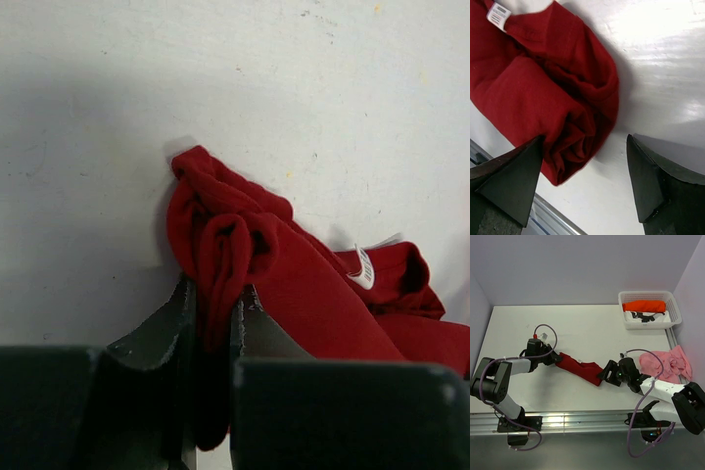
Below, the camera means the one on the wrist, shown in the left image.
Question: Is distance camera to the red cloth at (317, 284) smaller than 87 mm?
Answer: No

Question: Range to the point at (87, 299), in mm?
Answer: About 137 mm

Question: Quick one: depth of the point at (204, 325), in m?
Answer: About 0.093 m

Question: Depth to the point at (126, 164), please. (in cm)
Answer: About 13.6 cm

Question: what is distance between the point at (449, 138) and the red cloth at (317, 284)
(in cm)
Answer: About 21.4 cm

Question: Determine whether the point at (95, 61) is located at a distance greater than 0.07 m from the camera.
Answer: Yes

